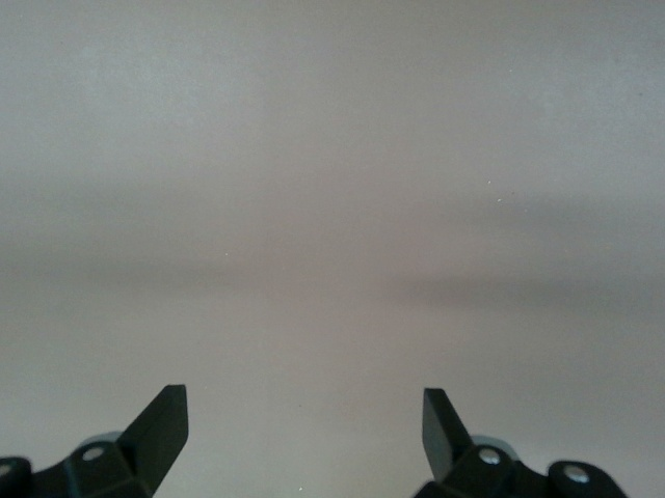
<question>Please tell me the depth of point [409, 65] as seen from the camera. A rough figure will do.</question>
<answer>The camera is 41 cm from point [409, 65].</answer>
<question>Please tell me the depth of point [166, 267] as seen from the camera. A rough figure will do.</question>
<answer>The camera is 49 cm from point [166, 267].</answer>
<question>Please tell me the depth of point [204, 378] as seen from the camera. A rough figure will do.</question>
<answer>The camera is 53 cm from point [204, 378].</answer>
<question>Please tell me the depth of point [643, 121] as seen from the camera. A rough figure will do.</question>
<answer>The camera is 41 cm from point [643, 121].</answer>
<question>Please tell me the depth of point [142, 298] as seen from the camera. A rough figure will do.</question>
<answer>The camera is 51 cm from point [142, 298].</answer>
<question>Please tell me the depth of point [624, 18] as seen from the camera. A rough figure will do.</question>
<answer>The camera is 38 cm from point [624, 18].</answer>
